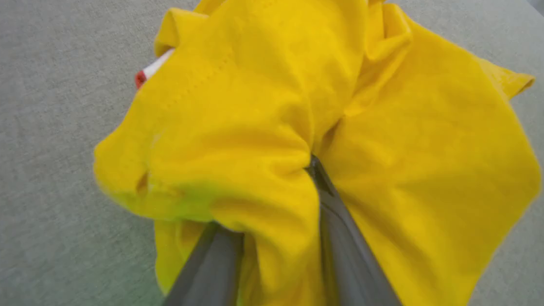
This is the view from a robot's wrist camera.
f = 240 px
I'd like the distance from the camera to point [75, 16].
Answer: 5.1 inches
Check which of point [104, 109] and point [188, 1] is farther from the camera.
Answer: point [188, 1]
Given 7 inches, is point [73, 147] nearer the camera than that? Write 1 for yes and 0 for no.
Answer: 1
Depth to point [512, 40], please.
Answer: 9.6 inches
Is the gap between the camera and point [472, 2] smaller than 24 inches? Write 1 for yes and 0 for no.
Answer: 1
Is the gap between the camera and point [37, 26] smaller than 2 inches? Write 1 for yes and 0 for no.
Answer: 0
